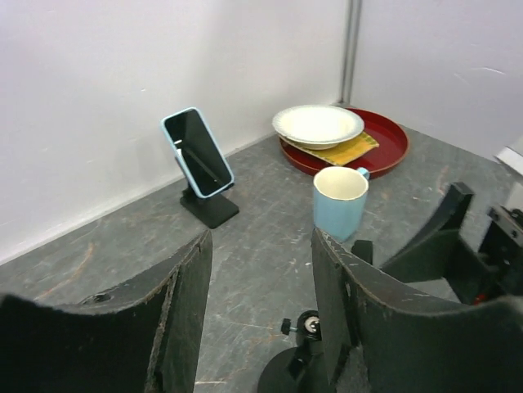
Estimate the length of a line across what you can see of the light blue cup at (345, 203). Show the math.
Actual size ≈ 7.5 cm
Opposite edges: (314, 202), (364, 205)
Size in pixels = √((364 − 314)² + (205 − 202)²) = 50 px
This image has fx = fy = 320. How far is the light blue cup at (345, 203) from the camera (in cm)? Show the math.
Depth = focal length × actual size ÷ size in pixels = 320 × 7.5 ÷ 50 = 48.0 cm
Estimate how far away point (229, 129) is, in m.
0.78
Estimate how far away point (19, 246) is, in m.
0.58
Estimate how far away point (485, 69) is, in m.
0.67
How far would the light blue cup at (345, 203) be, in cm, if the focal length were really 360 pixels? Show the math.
Depth = focal length × actual size ÷ size in pixels = 360 × 7.5 ÷ 50 = 54.0 cm
